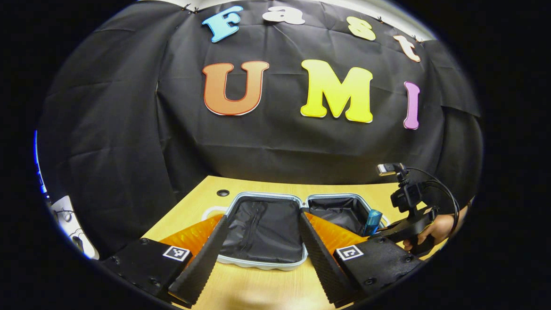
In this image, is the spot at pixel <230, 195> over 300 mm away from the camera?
yep
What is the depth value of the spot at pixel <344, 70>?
~510 mm
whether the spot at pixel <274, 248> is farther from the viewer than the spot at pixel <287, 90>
nope
